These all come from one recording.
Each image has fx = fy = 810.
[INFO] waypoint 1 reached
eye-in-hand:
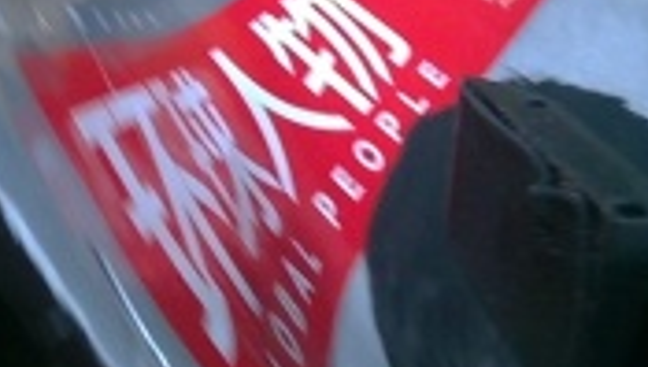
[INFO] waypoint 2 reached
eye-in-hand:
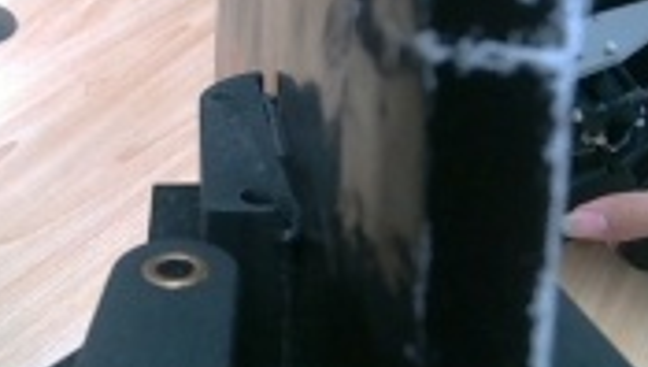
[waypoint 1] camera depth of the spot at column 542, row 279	8.6 cm
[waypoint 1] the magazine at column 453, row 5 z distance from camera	18.5 cm
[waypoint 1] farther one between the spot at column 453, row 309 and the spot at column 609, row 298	the spot at column 453, row 309
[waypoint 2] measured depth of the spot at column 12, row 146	46.2 cm
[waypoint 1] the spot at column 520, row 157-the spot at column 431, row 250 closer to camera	the spot at column 520, row 157
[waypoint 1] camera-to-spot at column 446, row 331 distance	13.8 cm
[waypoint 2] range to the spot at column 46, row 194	44.6 cm
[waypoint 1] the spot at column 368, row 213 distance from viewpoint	15.0 cm
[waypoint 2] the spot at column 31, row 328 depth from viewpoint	38.8 cm
